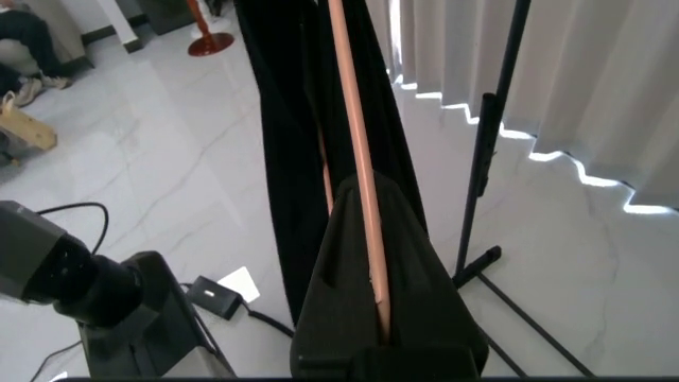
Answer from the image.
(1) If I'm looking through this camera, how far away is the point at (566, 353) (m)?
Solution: 0.982 m
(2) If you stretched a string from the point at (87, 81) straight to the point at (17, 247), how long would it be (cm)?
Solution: 320.7 cm
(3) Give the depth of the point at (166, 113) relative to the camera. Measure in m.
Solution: 2.210 m
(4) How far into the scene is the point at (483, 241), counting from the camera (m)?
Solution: 1.267 m
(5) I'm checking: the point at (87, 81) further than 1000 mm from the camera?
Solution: yes
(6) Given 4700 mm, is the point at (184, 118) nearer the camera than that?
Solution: yes
